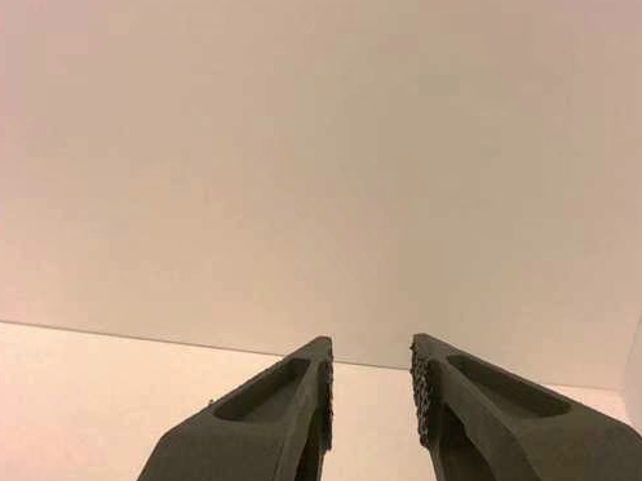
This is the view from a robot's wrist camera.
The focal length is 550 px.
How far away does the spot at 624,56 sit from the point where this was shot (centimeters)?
49.3 centimeters.

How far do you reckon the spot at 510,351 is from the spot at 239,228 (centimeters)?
35.6 centimeters.

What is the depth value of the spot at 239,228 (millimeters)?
641 millimeters.

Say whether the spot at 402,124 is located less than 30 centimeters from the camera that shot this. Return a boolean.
False

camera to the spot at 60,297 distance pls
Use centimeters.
74.1 centimeters.

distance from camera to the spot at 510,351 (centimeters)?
65.3 centimeters.

